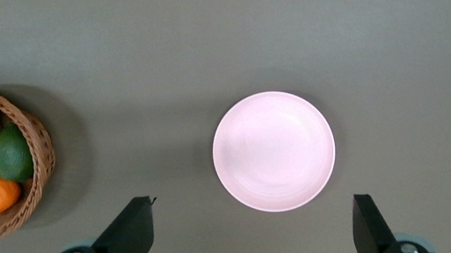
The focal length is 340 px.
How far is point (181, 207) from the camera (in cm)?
58.6
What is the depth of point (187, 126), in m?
0.576
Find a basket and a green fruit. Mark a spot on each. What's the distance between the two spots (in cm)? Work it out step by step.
Basket: pixel (8, 220), depth ≈ 52.3 cm
Green fruit: pixel (12, 162), depth ≈ 50.6 cm
Difference in the image plane ≈ 9.8 cm
Depth difference = 52.3 − 50.6 = 1.7 cm
Straight-line distance = √(difference in the image plane² + depth difference²) = √(9.8² + 1.7²) = 9.9 cm
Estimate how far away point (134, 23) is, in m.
0.566
